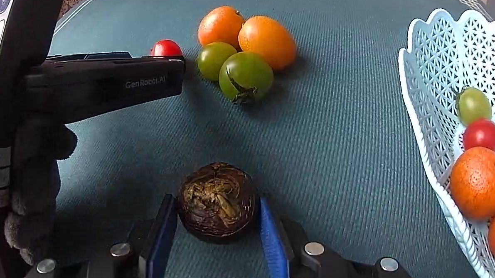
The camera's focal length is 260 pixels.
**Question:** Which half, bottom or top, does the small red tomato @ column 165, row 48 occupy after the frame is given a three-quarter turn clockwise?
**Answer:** bottom

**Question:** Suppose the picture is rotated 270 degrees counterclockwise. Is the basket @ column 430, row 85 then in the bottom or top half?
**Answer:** bottom

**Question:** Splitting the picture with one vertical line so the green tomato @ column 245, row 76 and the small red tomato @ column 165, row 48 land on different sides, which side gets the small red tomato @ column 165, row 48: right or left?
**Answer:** left

